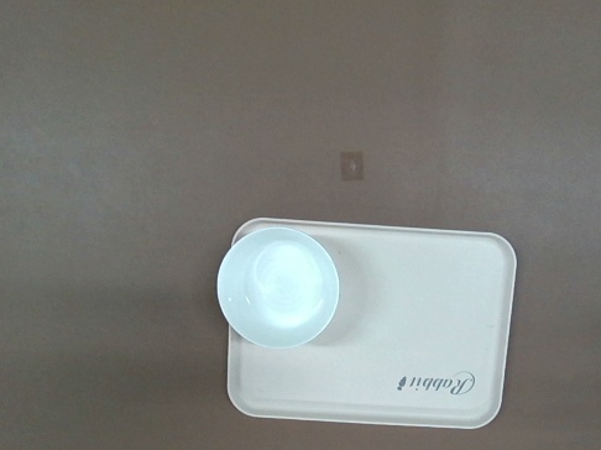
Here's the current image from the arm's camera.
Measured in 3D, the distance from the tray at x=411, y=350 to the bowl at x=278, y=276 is 0.167 metres.
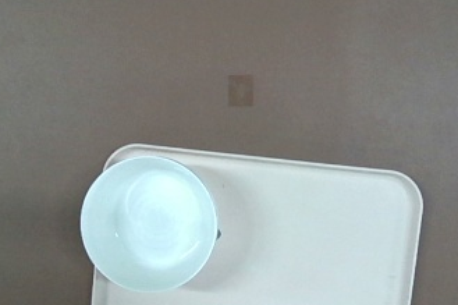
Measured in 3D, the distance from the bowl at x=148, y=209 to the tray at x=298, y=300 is 0.169 metres.
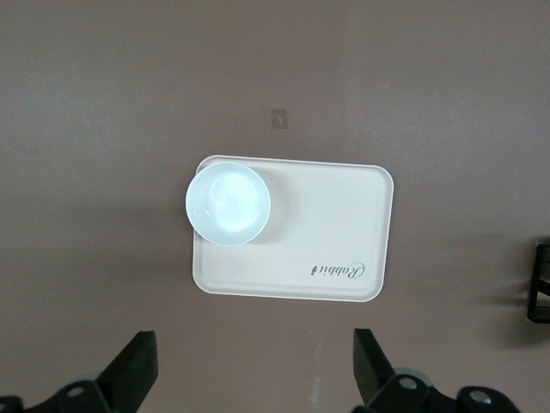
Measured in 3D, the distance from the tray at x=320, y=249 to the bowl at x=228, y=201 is 0.164 metres.
